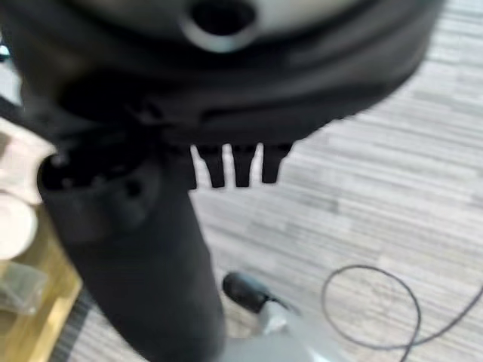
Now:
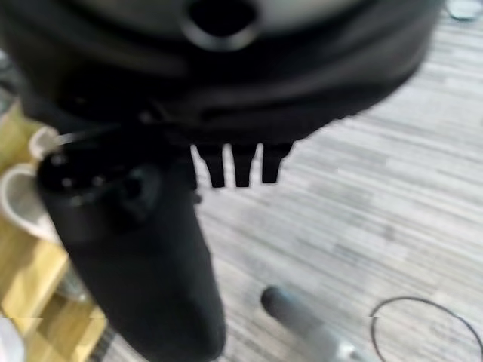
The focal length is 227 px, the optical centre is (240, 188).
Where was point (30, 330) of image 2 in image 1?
out of view
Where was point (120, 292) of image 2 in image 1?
on the gripper
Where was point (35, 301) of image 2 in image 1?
out of view
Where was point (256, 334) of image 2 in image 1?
hidden
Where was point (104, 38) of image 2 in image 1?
on the gripper
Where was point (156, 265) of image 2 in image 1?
on the gripper
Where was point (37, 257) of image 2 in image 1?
out of view
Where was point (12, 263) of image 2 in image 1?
out of view
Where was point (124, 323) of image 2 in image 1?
on the gripper
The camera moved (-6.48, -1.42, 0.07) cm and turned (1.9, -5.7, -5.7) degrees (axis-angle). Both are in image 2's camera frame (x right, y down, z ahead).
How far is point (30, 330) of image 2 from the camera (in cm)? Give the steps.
Same point in image 1: out of view, so can't triangulate
Depth by eye ≈ 36.0 cm
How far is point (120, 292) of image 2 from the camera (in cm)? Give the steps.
Same point in image 1: it moves with the camera, so can't triangulate
Depth by eye ≈ 7.6 cm
